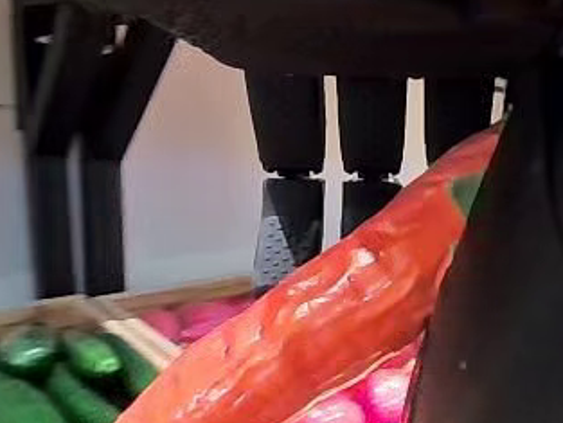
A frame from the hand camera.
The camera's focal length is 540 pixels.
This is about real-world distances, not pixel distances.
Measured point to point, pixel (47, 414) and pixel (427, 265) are 444 millimeters apart.
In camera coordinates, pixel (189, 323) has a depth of 695 millimeters.
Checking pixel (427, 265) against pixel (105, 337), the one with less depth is pixel (427, 265).
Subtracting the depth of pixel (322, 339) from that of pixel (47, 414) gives 372 millimeters.
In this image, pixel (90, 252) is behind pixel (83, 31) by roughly 149 millimeters.
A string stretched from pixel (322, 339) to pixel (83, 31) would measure 638 millimeters.
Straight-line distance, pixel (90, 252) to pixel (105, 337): 225 millimeters.
